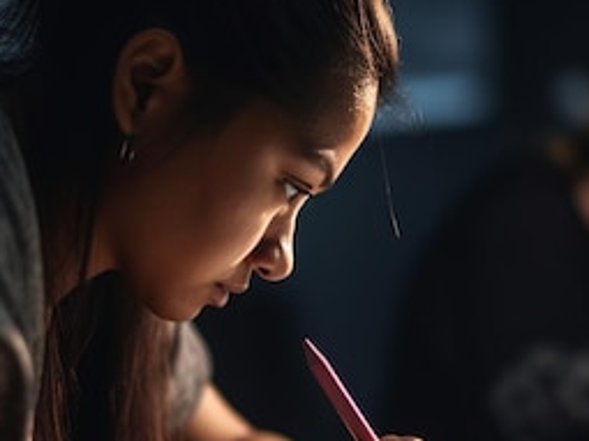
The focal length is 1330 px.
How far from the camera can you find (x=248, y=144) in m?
0.70

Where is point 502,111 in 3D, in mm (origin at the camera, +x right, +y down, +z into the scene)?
(517, -269, 3320)

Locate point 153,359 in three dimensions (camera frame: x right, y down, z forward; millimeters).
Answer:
(-96, 94, 902)

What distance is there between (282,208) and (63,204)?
4.8 inches

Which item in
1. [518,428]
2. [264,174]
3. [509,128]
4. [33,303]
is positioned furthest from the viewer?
[509,128]

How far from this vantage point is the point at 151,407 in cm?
90

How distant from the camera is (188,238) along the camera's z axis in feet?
2.37

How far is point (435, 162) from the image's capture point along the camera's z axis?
3.42 metres

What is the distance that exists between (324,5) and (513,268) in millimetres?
1222

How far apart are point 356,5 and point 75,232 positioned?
0.65ft

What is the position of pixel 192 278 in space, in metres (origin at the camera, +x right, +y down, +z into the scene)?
(-0.06, 0.03, 0.74)

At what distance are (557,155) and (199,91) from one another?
1.45m

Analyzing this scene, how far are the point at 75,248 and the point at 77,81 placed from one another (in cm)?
9

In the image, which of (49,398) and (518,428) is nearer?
(49,398)

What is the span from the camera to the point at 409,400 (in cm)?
193

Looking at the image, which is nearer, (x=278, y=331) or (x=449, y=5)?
(x=278, y=331)

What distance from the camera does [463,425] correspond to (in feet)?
6.04

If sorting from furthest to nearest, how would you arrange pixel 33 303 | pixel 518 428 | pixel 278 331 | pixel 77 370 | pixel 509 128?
1. pixel 509 128
2. pixel 278 331
3. pixel 518 428
4. pixel 77 370
5. pixel 33 303

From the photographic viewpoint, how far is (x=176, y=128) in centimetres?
70

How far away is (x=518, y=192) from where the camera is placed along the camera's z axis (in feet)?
6.34

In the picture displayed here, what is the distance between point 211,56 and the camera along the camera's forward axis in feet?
2.26

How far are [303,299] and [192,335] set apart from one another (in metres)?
2.45

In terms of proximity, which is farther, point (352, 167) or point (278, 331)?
point (352, 167)
